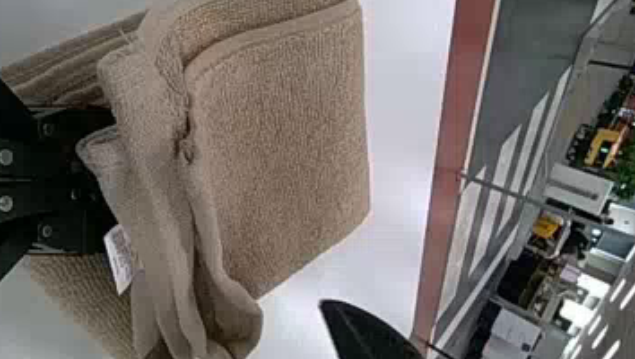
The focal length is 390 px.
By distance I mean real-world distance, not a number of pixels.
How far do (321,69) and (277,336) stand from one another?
0.909 ft

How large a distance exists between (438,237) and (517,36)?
1882mm

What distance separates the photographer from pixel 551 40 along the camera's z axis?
13.720 ft

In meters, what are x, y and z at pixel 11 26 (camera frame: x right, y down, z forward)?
(-0.115, -0.058, 0.139)

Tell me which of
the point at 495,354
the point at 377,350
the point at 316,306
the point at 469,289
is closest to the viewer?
the point at 377,350

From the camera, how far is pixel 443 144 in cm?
293.0

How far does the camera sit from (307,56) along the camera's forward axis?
20.3cm

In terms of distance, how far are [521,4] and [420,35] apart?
10.901ft

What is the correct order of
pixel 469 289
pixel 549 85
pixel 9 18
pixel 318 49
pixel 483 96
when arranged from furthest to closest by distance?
pixel 469 289 → pixel 549 85 → pixel 483 96 → pixel 318 49 → pixel 9 18

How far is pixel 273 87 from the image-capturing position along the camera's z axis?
200 mm

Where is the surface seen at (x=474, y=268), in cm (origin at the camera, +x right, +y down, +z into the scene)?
(220.3, 125.2, 558.2)

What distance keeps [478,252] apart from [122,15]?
5.781 metres

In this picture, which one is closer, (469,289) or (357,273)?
(357,273)

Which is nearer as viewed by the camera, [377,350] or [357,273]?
[377,350]

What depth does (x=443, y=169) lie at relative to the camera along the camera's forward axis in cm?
314.5

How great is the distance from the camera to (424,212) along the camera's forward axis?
55.7 centimetres

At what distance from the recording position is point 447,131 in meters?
2.866

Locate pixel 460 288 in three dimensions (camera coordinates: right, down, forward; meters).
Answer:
(1.954, 1.494, 5.440)

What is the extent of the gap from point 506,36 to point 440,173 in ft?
3.876

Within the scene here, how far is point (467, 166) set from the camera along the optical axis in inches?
138.47

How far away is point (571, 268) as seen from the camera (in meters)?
8.010

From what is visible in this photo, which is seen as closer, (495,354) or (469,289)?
(469,289)
